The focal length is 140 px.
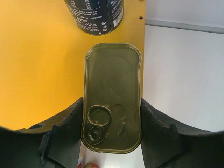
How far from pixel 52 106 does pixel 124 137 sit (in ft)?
0.363

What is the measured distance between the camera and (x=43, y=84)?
0.187m

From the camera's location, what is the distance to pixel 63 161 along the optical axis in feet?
0.259

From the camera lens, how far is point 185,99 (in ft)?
1.674

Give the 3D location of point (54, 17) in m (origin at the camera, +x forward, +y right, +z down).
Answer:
(0.206, -0.090, -0.101)

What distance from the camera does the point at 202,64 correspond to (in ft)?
1.749

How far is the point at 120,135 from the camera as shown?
12.0 centimetres

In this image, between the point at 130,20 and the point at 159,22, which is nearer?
the point at 130,20

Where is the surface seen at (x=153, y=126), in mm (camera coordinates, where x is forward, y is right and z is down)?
(86, 25, 27)

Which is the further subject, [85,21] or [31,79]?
[31,79]

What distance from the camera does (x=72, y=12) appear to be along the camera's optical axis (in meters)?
0.158

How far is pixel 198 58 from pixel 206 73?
0.067 m

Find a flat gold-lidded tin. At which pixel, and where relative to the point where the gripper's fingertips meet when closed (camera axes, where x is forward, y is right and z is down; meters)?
(112,87), offset (-0.022, 0.001, -0.013)

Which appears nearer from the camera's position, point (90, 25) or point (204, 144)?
point (204, 144)

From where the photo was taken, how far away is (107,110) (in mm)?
124

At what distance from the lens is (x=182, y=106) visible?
50.5cm

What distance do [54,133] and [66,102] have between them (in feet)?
0.394

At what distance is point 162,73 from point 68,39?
1.395ft
